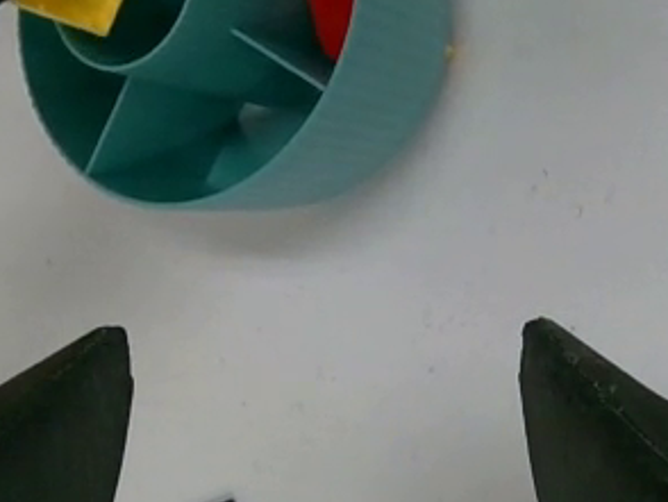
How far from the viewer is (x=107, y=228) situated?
447mm

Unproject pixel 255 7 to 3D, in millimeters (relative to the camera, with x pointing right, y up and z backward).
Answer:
(-26, 80, -293)

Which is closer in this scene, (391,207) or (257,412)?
(391,207)

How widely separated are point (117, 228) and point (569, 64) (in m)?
0.23

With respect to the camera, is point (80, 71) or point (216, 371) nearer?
point (80, 71)

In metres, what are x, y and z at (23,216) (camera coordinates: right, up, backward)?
(-0.163, 0.018, -0.477)

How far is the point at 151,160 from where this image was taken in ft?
1.14

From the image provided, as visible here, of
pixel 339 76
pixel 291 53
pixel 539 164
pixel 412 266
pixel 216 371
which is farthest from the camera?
pixel 216 371

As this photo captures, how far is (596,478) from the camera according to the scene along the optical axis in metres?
0.10

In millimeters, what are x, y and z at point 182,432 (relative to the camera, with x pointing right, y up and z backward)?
(-71, -85, -426)

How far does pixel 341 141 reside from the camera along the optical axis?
298mm

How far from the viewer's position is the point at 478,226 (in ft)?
1.15

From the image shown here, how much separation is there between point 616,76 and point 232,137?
15.6 centimetres

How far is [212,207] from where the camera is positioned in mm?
307

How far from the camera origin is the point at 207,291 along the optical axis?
1.367 ft

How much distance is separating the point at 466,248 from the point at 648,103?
87 mm

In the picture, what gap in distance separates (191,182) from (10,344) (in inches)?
7.45

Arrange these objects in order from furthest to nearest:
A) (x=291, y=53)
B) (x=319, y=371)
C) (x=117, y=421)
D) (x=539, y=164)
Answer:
(x=319, y=371) → (x=539, y=164) → (x=291, y=53) → (x=117, y=421)

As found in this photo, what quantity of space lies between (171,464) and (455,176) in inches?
7.72

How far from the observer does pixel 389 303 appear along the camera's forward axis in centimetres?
36.9

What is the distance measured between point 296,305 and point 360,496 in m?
0.09

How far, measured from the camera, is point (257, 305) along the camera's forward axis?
40.3cm
